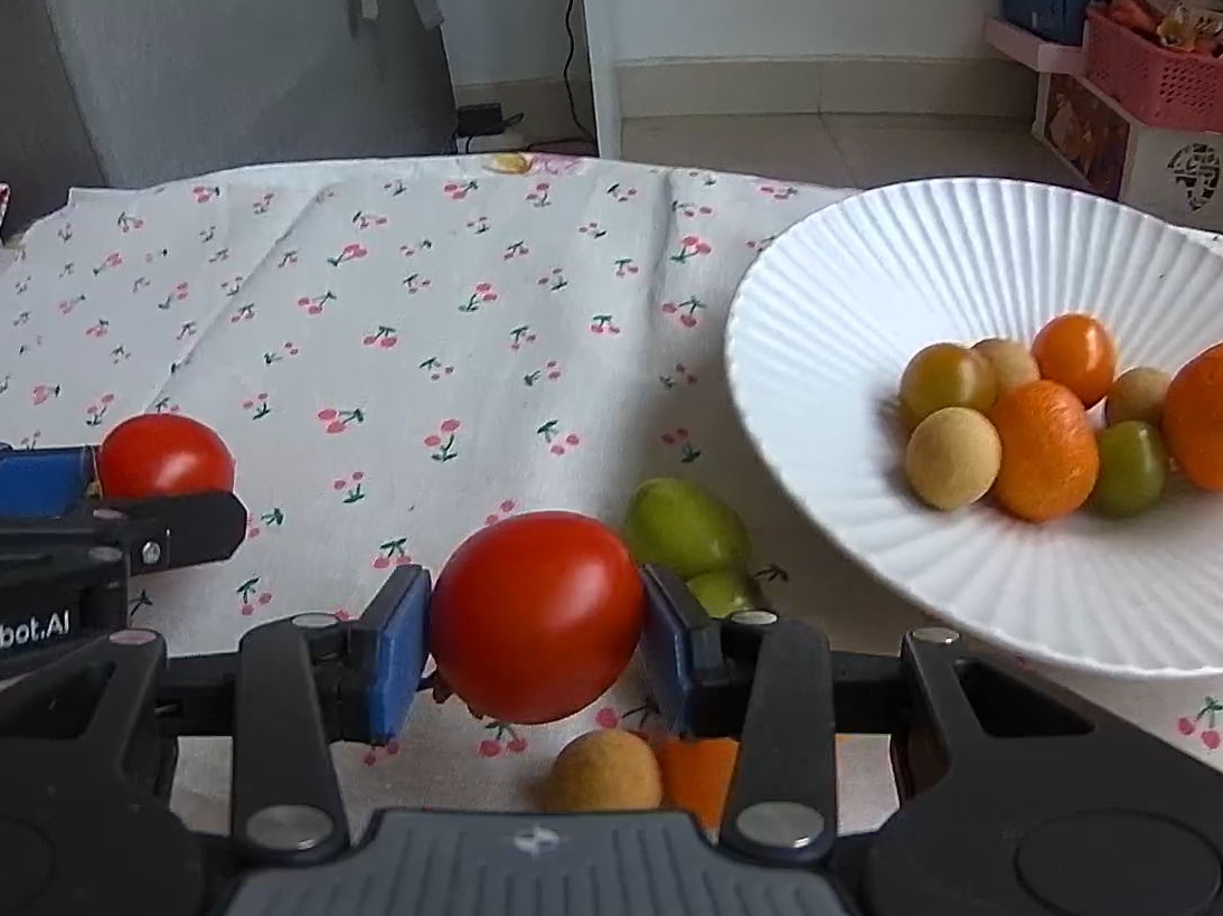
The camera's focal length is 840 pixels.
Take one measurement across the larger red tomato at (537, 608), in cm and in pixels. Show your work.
Actual size ~ 3.4 cm
Endpoints: (537, 512), (537, 724)
Apparent size = 724 - 512 = 212 px
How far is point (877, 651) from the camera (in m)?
0.187
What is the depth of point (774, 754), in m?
0.067
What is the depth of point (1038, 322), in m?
0.251
